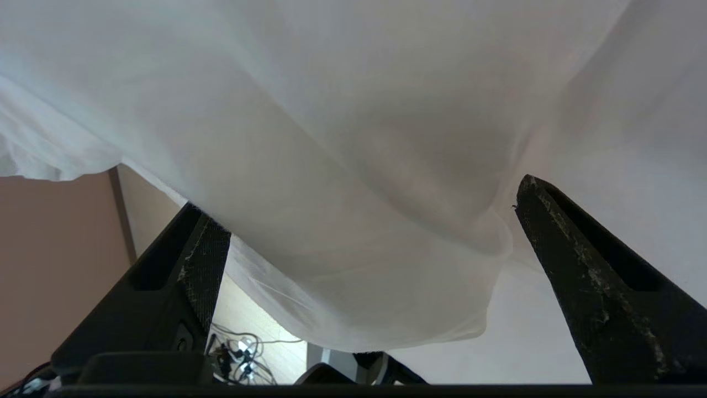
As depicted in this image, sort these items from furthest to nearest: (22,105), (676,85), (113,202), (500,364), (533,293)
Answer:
(113,202)
(22,105)
(500,364)
(533,293)
(676,85)

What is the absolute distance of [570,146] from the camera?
139mm

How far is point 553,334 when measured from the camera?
171mm

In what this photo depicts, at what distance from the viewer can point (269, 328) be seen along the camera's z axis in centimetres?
155.3

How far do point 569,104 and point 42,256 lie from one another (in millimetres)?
2298

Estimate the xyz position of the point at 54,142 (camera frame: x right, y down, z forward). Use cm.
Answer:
(-25.2, -5.0, 30.0)

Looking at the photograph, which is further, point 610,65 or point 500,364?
point 500,364

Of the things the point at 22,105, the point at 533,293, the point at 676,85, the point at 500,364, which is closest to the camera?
the point at 676,85

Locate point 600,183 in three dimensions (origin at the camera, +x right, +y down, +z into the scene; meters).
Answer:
(0.095, -0.007, 0.138)

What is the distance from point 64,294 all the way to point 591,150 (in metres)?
2.401

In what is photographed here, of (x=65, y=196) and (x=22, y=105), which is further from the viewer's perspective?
(x=65, y=196)

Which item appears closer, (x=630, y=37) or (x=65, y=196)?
(x=630, y=37)

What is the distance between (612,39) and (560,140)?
37 mm

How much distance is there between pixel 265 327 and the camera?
1.564 m

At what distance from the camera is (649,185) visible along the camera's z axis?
130mm

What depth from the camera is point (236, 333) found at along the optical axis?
1.742 m

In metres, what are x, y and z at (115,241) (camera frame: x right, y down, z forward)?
(-1.340, 0.225, 2.005)

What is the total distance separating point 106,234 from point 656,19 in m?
2.360

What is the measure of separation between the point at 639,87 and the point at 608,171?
0.031m

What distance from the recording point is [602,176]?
13.7 cm

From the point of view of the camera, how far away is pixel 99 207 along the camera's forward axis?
6.218 ft

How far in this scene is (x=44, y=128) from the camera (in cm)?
28.8
